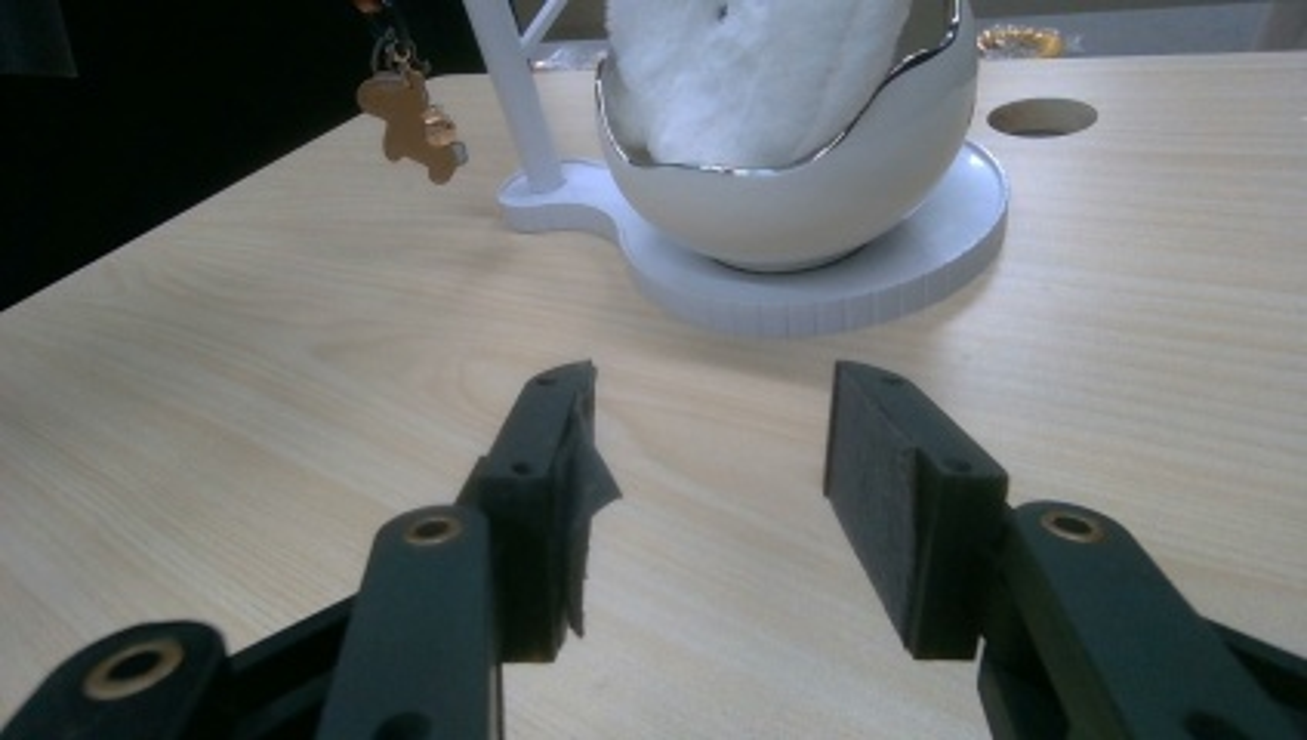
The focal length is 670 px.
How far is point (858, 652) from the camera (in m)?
0.159
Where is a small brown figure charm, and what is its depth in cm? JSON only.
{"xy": [393, 94], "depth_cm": 31.5}
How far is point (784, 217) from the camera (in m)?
0.215
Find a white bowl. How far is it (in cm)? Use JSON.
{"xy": [775, 220], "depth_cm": 21.6}
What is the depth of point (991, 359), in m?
0.220
